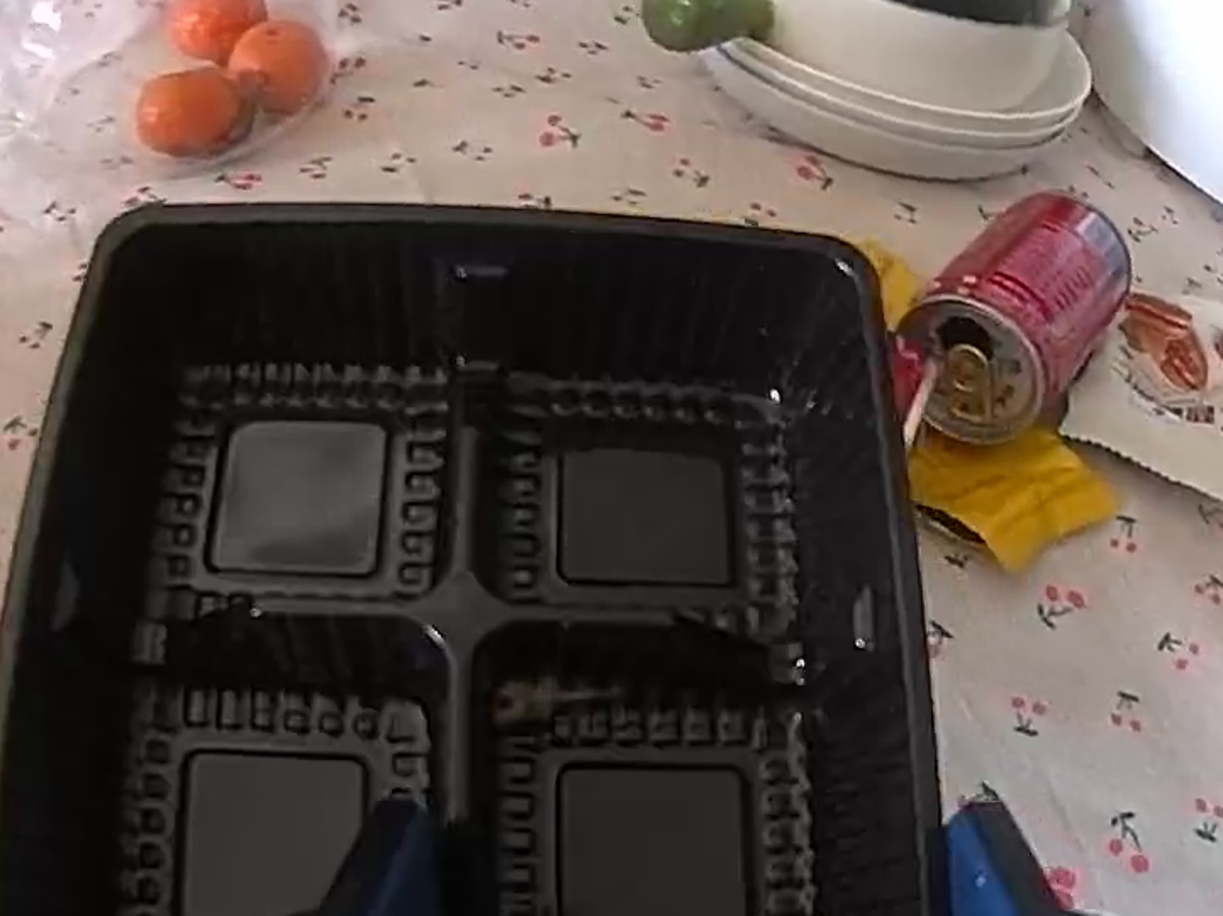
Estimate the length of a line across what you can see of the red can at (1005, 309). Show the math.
Actual size ≈ 4.8 cm
Opposite edges: (955, 260), (1075, 376)
Size in the image = √((1075 - 955)² + (376 - 260)²) = 167 px
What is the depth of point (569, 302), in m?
0.15
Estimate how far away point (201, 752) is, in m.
0.13
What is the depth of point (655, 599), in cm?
14.8
